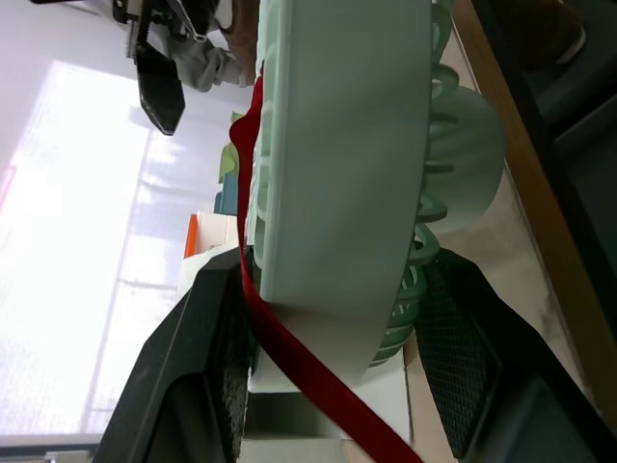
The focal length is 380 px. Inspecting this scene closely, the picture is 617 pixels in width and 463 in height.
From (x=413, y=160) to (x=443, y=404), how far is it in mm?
49

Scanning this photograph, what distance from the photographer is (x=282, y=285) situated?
66 mm

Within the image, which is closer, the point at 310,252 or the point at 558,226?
the point at 310,252

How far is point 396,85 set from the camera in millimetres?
61

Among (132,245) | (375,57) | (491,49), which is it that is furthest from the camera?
(132,245)

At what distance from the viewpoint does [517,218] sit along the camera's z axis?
0.16 metres

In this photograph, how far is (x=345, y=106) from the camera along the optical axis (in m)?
0.06

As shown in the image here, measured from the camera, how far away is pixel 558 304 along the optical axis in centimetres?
13.4

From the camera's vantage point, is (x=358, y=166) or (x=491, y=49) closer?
(x=358, y=166)

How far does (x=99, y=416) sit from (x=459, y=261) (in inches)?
38.24

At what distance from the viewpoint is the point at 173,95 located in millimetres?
258

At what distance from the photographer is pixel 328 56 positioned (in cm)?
6.0

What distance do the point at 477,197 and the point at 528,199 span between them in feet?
0.28

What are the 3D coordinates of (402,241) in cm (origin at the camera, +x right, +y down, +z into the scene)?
(1.6, 0.2, 6.5)

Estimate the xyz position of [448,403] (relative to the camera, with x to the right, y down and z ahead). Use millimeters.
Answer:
(27, 33, 72)

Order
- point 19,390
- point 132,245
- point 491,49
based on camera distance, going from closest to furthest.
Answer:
point 491,49 < point 19,390 < point 132,245

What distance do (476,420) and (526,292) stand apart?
0.330 feet

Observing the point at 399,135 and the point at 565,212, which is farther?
the point at 565,212

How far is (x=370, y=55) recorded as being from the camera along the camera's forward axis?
0.198ft

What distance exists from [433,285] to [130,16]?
0.876 feet

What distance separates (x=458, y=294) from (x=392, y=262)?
0.57 inches

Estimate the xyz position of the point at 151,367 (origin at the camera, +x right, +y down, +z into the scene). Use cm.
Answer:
(-2.5, 2.2, 6.0)

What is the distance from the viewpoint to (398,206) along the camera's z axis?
63 millimetres
